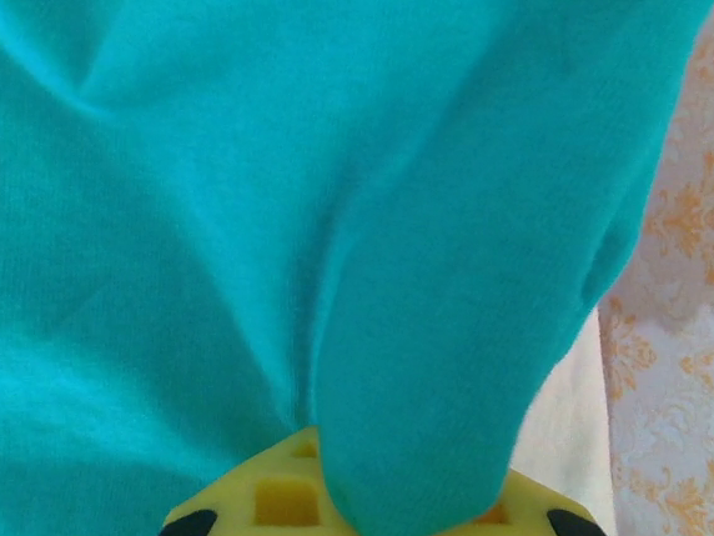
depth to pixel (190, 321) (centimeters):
10.5
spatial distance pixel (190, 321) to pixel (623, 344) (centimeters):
23.4
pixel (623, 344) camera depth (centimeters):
25.4
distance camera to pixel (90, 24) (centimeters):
9.4
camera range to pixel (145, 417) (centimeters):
10.3
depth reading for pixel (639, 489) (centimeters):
24.1
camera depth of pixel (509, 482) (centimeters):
6.8
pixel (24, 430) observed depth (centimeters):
10.0
